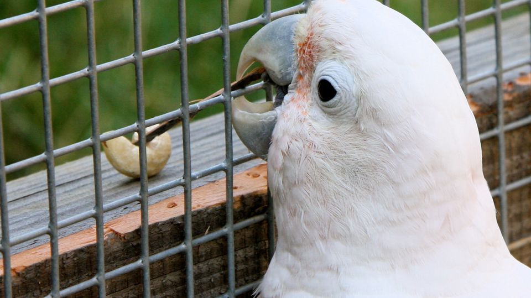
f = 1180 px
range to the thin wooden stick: 32 cm.
